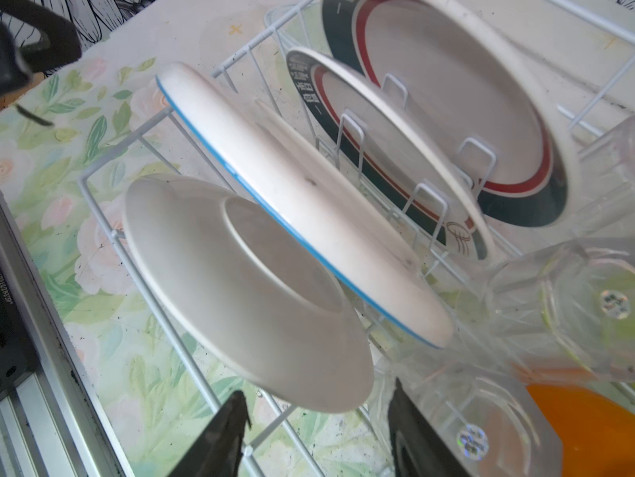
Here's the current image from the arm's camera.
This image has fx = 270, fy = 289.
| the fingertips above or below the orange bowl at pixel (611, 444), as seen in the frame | Above |
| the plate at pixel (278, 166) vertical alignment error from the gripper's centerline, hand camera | Up 73 mm |
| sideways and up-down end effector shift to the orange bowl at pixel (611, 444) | Right 160 mm and down 62 mm |
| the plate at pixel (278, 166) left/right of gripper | Left |
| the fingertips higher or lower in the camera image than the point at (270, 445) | Higher |
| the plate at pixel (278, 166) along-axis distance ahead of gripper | 20 mm |
